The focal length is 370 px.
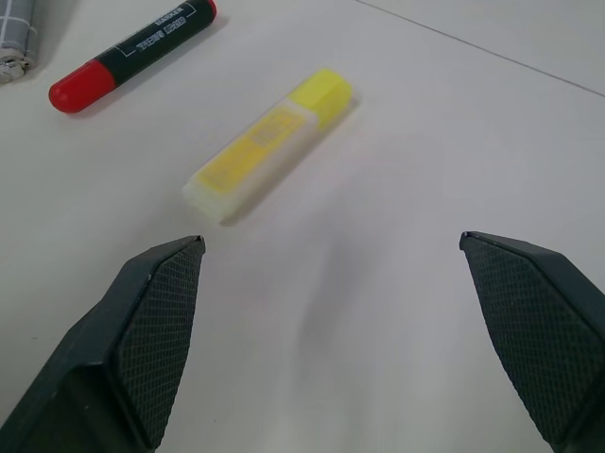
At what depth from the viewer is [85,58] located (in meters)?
0.24

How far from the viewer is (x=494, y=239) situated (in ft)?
0.29

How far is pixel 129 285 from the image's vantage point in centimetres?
6.8

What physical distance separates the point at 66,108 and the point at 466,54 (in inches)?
10.31

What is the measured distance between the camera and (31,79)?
22.5 cm

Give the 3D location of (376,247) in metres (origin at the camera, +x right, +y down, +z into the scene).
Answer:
(0.036, 0.010, 0.170)

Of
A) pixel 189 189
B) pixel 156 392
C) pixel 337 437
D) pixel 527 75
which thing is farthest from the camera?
pixel 527 75

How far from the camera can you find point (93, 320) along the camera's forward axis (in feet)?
0.20

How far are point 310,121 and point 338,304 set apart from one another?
101 mm

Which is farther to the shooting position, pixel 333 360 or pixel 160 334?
pixel 333 360

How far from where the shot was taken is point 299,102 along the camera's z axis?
0.20 meters

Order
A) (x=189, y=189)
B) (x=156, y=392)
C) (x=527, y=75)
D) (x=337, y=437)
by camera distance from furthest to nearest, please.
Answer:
(x=527, y=75), (x=189, y=189), (x=337, y=437), (x=156, y=392)

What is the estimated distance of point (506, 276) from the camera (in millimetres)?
81

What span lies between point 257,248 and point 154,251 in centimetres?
8.5

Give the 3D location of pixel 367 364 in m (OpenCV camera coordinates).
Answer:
(0.026, 0.053, 0.142)

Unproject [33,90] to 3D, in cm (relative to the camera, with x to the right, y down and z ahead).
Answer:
(-15.8, -8.2, 22.0)

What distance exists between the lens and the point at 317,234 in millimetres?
174

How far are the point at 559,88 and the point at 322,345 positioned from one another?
24.0cm

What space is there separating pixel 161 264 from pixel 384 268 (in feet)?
0.36

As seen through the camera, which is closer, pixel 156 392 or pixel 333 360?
pixel 156 392

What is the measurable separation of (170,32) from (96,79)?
0.06 m

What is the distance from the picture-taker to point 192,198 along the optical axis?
179mm

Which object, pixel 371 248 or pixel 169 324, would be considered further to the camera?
pixel 371 248
